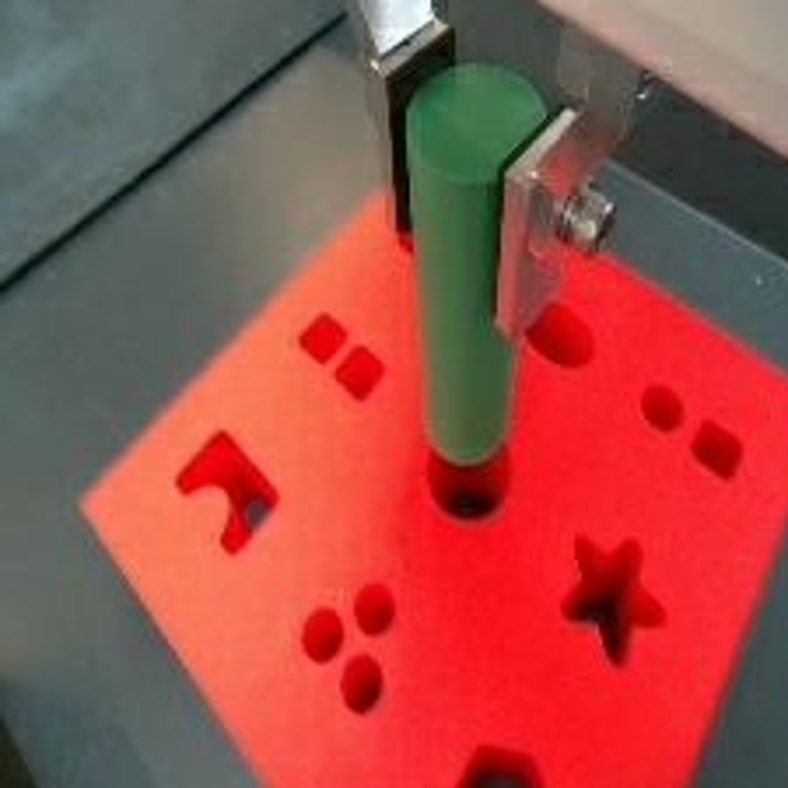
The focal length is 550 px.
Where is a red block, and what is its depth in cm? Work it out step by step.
Location: (660, 569)
Endpoints: (154, 424), (738, 643)
Span in pixels = √((738 − 154)² + (643 − 424)²) = 624 px
Real span ≈ 24.3 cm
Depth = focal length × real span ÷ span in pixels = 550 × 24.3 ÷ 624 = 21.4 cm
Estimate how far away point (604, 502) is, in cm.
21.7
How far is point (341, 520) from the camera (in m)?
0.22
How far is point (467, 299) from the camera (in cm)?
13.7
